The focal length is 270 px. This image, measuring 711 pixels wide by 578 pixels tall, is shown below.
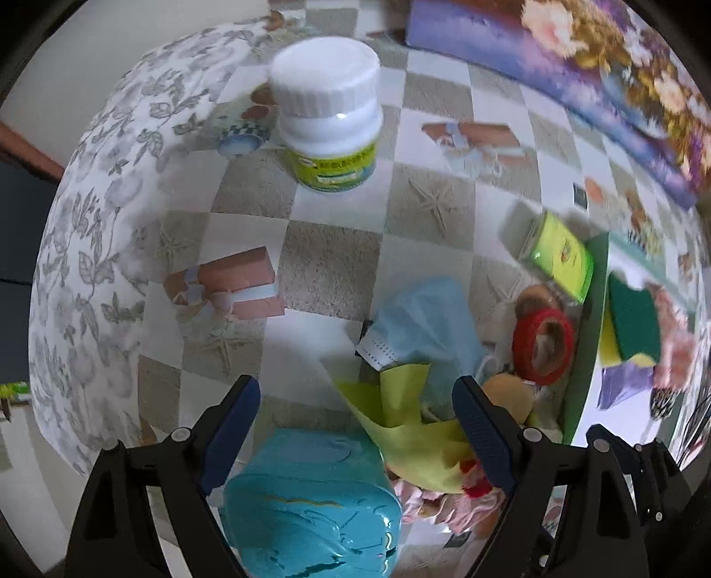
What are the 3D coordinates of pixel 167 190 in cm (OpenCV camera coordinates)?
(-16.7, -10.4, 18.6)

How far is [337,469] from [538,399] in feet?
0.556

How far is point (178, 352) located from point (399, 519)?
7.36 inches

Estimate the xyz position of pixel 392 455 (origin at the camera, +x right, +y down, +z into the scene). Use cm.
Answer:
(2.2, 8.6, 13.8)

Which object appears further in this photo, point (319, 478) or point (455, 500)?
point (455, 500)

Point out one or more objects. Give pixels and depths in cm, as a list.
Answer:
- white bottle (329, 116): 10.0 cm
- turquoise toy (310, 497): 8.9 cm
- yellow cloth (413, 427): 13.5 cm
- desk (337, 266): 18.1 cm

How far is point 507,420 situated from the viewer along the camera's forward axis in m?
0.077

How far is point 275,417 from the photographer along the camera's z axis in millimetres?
175

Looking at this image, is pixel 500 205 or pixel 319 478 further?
pixel 500 205

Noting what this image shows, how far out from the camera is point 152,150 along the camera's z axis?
190 mm

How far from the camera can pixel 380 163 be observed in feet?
0.611

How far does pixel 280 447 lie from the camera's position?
0.134 m

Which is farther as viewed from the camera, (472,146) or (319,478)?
(472,146)

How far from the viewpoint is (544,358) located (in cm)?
17.6

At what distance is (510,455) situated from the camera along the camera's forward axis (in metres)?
0.062

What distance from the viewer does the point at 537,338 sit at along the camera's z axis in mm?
177

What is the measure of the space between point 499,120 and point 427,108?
74 mm

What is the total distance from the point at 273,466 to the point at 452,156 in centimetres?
24.0
